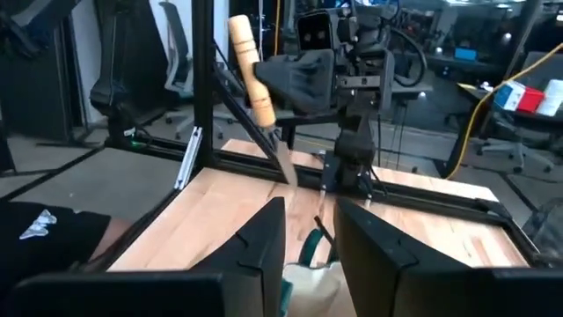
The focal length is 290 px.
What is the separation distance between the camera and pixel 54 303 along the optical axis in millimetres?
35

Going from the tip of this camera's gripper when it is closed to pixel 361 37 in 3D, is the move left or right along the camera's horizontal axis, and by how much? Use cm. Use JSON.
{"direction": "right", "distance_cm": 7.1}

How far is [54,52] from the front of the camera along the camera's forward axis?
216.0 centimetres

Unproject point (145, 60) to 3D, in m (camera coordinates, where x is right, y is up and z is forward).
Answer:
(-1.440, 1.005, 2.875)

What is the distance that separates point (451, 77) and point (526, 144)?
1161mm

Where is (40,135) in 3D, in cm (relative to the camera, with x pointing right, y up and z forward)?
(-217.0, 21.2, 247.1)

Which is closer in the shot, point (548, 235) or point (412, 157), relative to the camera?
point (548, 235)

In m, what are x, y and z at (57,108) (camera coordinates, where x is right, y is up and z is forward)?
(-1.933, 0.425, 2.371)

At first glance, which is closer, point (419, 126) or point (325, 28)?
point (325, 28)

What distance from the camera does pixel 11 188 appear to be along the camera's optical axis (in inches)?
72.89

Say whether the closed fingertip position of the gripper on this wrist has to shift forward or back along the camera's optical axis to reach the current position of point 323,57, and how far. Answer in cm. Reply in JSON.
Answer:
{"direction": "forward", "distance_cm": 15.0}

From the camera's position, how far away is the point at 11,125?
2.408m

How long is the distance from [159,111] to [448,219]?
3.206m

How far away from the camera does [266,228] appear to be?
0.252 feet

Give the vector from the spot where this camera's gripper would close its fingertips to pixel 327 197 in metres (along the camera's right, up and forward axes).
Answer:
(0.086, -0.073, 0.573)

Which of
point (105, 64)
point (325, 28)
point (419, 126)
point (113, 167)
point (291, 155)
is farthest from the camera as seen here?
point (419, 126)

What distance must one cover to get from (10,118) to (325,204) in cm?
301.0

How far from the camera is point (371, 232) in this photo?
2.93 inches

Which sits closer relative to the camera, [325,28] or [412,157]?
[325,28]

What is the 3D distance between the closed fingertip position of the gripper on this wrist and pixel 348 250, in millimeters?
25

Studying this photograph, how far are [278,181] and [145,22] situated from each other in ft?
9.396

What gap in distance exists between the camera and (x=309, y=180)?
27.74 inches

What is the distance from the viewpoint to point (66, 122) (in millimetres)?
2437

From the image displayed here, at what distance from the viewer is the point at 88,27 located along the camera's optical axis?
7.750ft

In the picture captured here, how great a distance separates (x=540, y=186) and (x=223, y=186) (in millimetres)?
3246

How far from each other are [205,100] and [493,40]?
3.746 meters

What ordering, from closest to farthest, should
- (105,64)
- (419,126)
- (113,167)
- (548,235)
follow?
(105,64) → (548,235) → (113,167) → (419,126)
